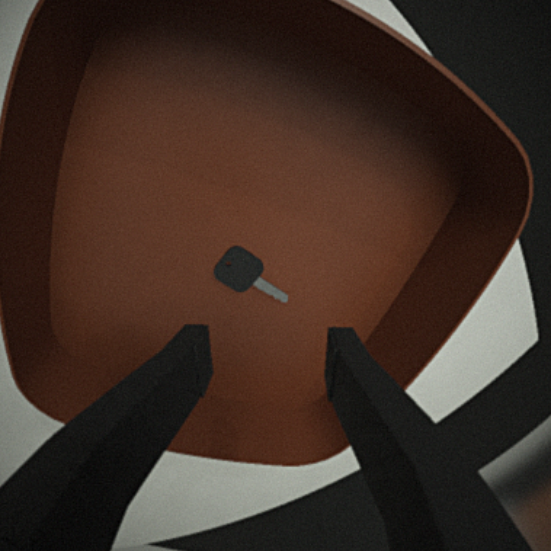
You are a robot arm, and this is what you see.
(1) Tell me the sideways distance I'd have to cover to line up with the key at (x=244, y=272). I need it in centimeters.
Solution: Maybe 2.1 centimeters to the left.
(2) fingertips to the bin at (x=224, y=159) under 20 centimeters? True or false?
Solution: true
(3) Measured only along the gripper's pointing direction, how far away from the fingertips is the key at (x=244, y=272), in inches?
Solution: The key at (x=244, y=272) is 3.6 inches ahead.
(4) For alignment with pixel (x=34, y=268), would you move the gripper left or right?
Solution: left
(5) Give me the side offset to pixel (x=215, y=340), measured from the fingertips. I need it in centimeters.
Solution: 4.8 centimeters to the left or so.
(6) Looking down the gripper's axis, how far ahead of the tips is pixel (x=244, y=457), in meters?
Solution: That'd be 0.065 meters.
